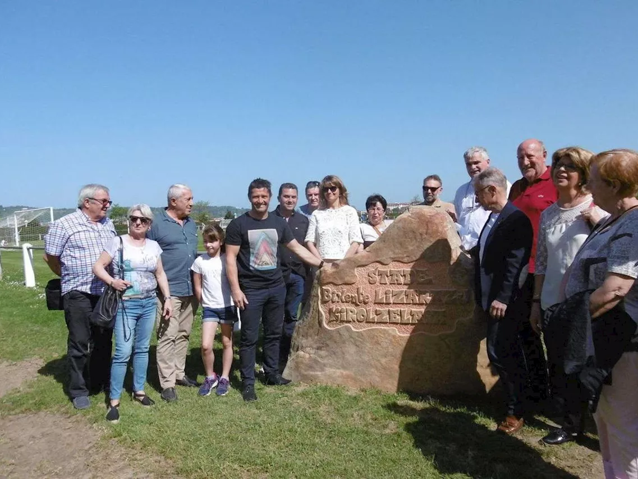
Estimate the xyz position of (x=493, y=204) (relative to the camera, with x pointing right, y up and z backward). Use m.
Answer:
(1.30, 0.26, -3.52)

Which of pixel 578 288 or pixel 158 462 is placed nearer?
pixel 578 288

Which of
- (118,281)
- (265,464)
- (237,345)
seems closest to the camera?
(265,464)

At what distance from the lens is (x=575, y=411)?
3.40m

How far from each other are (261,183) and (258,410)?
6.49 feet

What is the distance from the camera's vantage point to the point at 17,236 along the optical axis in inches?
688

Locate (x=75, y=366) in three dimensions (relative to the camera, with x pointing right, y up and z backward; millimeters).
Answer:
(-2206, -1150, -4328)

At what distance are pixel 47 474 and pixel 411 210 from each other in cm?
344

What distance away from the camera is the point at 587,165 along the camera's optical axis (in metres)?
3.12

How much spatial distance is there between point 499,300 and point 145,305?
2.96 meters

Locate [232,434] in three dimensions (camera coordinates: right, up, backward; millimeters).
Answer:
(-649, -1467, -3578)

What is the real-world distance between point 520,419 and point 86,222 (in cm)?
398

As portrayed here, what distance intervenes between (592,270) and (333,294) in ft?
8.11

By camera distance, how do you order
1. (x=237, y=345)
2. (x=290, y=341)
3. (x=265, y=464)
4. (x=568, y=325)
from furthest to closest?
1. (x=237, y=345)
2. (x=290, y=341)
3. (x=265, y=464)
4. (x=568, y=325)

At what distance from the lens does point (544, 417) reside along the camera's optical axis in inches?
148

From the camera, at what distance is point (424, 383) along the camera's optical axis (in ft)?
13.9

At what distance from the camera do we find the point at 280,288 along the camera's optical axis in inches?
177

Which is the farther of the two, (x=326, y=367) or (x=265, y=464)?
(x=326, y=367)

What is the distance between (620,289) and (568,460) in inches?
59.5

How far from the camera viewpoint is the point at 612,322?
7.70 ft

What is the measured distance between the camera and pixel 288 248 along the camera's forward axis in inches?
180

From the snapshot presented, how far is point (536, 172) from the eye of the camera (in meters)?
4.01

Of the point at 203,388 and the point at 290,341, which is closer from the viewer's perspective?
the point at 203,388
